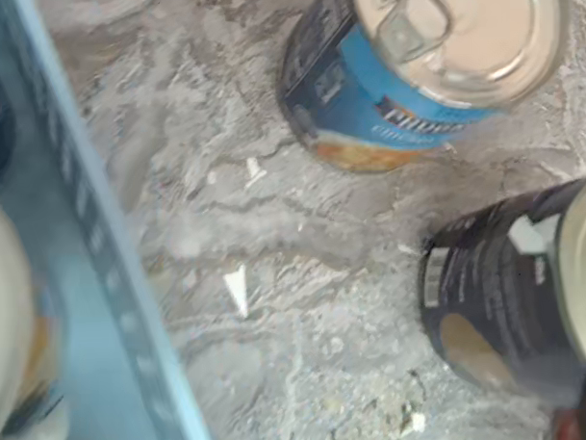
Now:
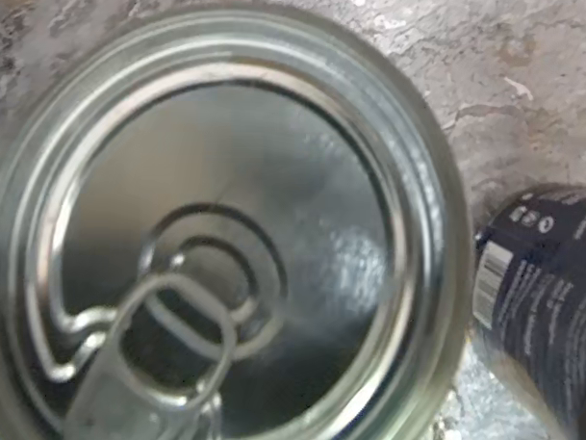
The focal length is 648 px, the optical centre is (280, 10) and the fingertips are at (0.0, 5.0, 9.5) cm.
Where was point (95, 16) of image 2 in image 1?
[149, 81]
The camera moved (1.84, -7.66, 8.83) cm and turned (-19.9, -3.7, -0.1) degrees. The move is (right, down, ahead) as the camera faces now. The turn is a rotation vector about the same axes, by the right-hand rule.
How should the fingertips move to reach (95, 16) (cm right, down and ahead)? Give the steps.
Match in image 1: (149, 81)
Lens distortion: small
With the camera's turn undone = (149, 81) rotated by (19.9, 3.7, 0.1) degrees = (190, -147)
Disparity in y = -147 − 16 = -163 px
Pixels from centre = -147 − 10 = -157 px
Depth = (focal length × move down − pixels from centre × move ahead) ÷ disparity = (648 × (-7.66) − (-157) × 8.83) ÷ (-163) = (-4963.68 − (-1386.31)) ÷ (-163) = -3577.37 ÷ (-163) = 21.9 cm
Right of the camera = (x − centre x) × depth ÷ focal length = (95 − 280) × 21.9 ÷ 648 = -6.3 cm
Down from the camera = (y − centre y) × depth ÷ focal length = (16 − 10) × 21.9 ÷ 648 = 0.2 cm
Offset = (right, down, depth) − fingertips = (-6.3, 0.2, 21.9) − (0.0, 5.0, 9.5) = (-6.3, -4.8, 12.4) cm
If I closed now, would that point be between the fingertips? no
